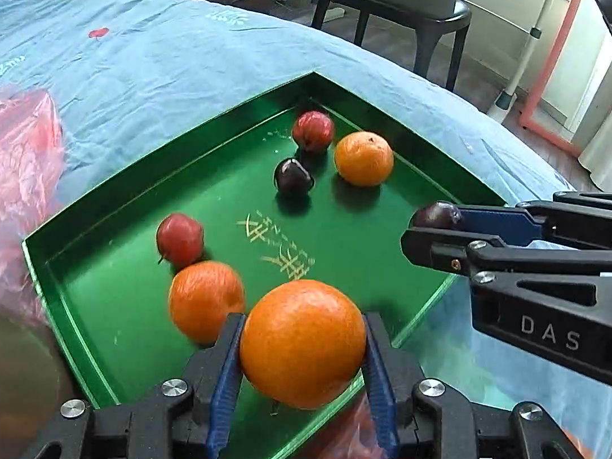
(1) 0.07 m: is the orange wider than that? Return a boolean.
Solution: false
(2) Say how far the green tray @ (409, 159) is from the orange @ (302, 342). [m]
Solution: 0.236 m
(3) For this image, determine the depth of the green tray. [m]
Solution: 0.285 m
